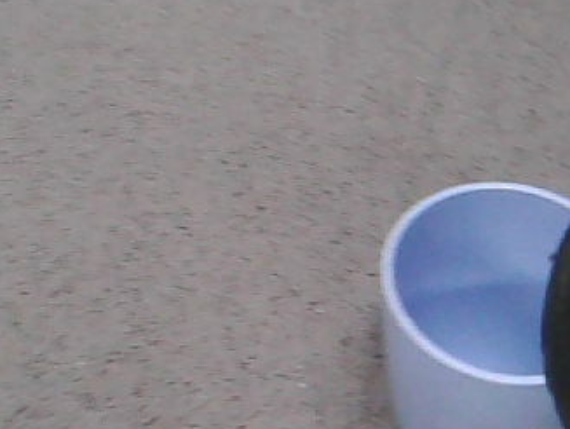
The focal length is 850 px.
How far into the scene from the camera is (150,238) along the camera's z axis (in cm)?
43.5

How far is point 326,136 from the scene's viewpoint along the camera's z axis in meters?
0.478

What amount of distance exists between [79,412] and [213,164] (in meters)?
0.153

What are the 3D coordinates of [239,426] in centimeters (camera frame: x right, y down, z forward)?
(-1.9, 8.6, 36.5)

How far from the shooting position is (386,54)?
52.5 centimetres

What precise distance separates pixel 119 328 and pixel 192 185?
0.093 m

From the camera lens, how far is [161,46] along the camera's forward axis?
0.544 metres

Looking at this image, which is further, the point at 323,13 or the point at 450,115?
the point at 323,13

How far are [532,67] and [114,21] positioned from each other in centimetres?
27.3

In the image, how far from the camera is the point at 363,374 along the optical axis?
378 mm

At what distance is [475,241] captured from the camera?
0.321 m

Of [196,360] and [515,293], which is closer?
[515,293]

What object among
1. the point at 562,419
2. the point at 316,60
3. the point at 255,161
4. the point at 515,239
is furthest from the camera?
the point at 316,60

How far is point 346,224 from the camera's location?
43.5 centimetres

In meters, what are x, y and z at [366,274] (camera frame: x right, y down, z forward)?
(0.039, 0.028, 0.413)

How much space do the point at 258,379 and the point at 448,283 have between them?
0.318ft

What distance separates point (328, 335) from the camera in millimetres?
392

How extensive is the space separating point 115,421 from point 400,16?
1.047 ft

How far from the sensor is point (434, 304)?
0.340 m

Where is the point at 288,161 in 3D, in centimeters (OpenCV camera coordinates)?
(0.2, -2.9, 46.7)

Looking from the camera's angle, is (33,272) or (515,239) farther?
(33,272)

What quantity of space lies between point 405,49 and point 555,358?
0.445 metres

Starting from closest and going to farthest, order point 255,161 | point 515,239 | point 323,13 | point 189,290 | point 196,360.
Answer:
point 515,239 < point 196,360 < point 189,290 < point 255,161 < point 323,13
